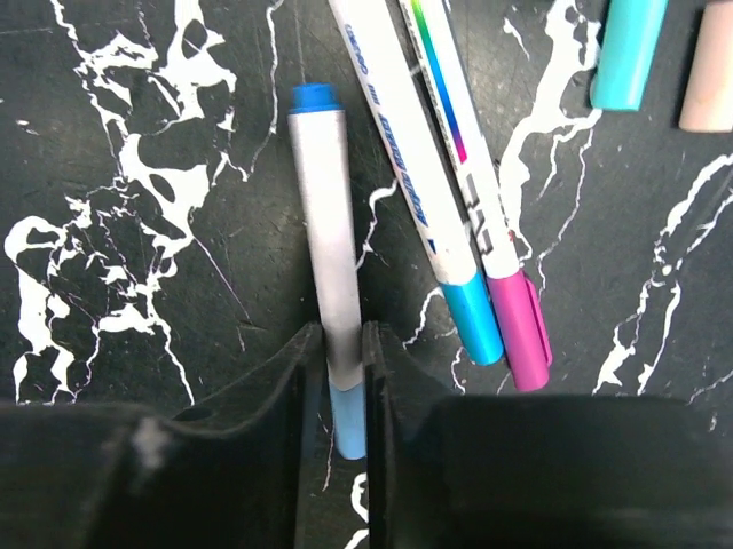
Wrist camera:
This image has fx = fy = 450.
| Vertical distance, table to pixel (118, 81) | 0 mm |
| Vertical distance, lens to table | 135 mm |
